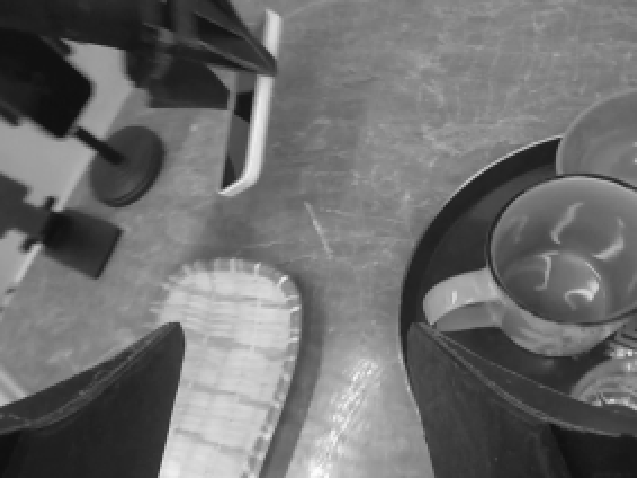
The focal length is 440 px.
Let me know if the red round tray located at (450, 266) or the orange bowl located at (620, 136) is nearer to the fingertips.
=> the red round tray
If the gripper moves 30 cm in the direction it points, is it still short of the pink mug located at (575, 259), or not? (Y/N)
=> N
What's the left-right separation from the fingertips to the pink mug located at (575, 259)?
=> 20.0 cm right
